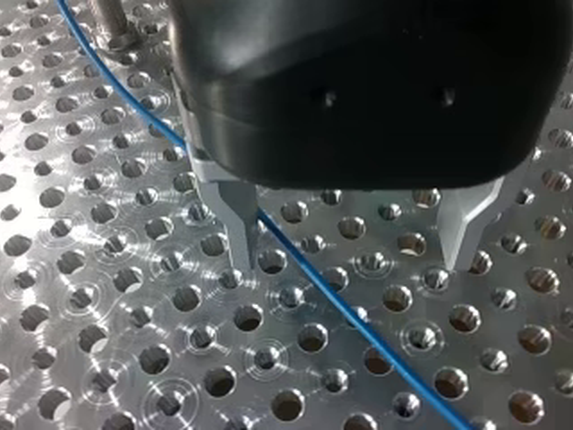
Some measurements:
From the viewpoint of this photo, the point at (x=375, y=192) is 18.4 centimetres away.
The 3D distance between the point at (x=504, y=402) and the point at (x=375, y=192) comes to 7.6 centimetres.
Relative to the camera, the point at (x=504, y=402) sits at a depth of 14.4 centimetres.
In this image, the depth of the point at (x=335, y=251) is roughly 17.3 centimetres.
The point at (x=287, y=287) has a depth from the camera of 16.7 centimetres.
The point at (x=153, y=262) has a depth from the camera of 17.5 centimetres.
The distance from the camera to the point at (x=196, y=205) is 18.7 centimetres.
